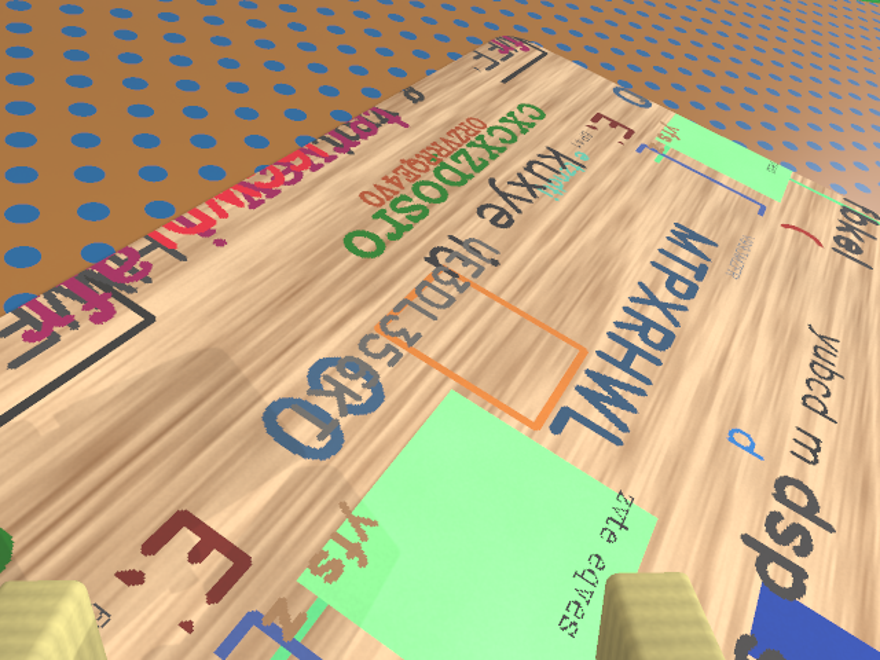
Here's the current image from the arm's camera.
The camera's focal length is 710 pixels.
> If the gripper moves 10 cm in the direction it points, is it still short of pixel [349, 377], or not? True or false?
false
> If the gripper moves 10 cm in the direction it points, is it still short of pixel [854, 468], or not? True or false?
false
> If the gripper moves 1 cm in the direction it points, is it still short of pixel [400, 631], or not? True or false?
true
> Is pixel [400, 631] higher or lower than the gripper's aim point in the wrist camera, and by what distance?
3.2 cm down
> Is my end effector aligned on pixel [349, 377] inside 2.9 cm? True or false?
true
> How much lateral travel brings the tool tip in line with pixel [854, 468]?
12.1 cm right
